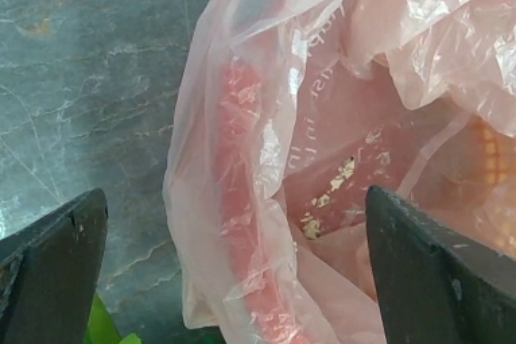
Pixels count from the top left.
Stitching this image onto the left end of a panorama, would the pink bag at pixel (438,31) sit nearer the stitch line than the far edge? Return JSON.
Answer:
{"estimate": "yes"}
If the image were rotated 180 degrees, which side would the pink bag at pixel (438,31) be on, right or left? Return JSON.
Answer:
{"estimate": "left"}
